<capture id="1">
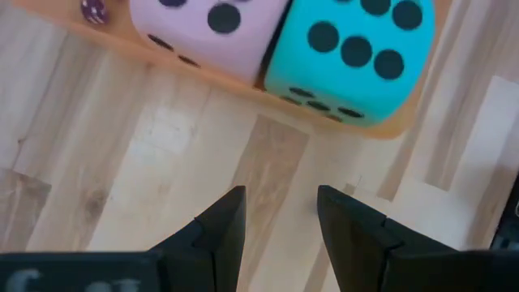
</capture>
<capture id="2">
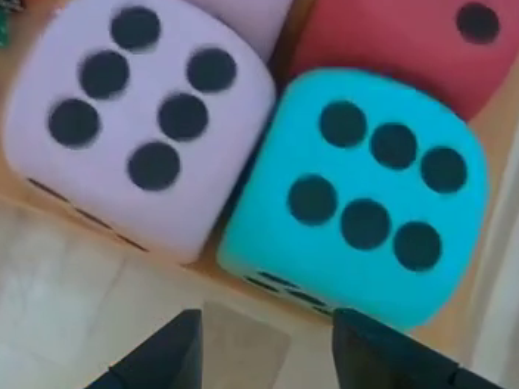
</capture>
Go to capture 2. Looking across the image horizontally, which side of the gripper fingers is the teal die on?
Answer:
right
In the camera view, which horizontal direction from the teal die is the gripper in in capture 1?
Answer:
left
